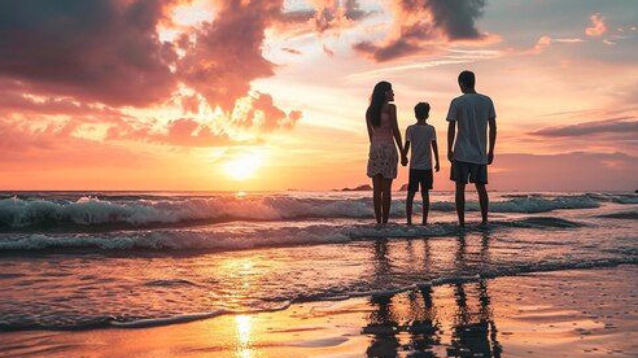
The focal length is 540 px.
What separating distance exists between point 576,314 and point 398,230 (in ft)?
17.7

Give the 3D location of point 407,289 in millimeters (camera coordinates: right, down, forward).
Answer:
(651, 813, 3921)

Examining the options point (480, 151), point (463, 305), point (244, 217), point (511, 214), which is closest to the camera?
point (463, 305)

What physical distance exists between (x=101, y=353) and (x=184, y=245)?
4.31 meters

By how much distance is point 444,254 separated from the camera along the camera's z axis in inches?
230

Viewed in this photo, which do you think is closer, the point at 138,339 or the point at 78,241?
the point at 138,339

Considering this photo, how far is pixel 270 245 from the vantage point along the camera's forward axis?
23.0 feet

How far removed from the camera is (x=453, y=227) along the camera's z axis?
897 cm

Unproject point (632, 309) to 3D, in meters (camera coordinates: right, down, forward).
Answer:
(1.83, 0.76, 3.11)

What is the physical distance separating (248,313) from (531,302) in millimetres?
1762

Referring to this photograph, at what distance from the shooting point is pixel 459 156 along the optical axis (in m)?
9.27

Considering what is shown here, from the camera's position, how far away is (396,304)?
340 cm

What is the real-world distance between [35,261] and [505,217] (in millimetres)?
11569

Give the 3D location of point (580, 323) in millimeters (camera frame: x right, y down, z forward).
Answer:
(1351, 748, 2756)

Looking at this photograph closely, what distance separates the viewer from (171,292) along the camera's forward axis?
383 centimetres

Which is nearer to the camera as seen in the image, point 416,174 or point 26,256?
point 26,256

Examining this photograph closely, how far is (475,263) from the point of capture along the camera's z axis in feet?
16.8

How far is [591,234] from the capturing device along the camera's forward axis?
332 inches

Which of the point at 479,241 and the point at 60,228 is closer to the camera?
the point at 479,241

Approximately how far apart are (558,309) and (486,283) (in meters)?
1.06

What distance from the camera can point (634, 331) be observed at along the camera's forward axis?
2575 millimetres

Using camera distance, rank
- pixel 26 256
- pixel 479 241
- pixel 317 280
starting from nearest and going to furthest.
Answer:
1. pixel 317 280
2. pixel 26 256
3. pixel 479 241

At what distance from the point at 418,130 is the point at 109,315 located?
7751 mm
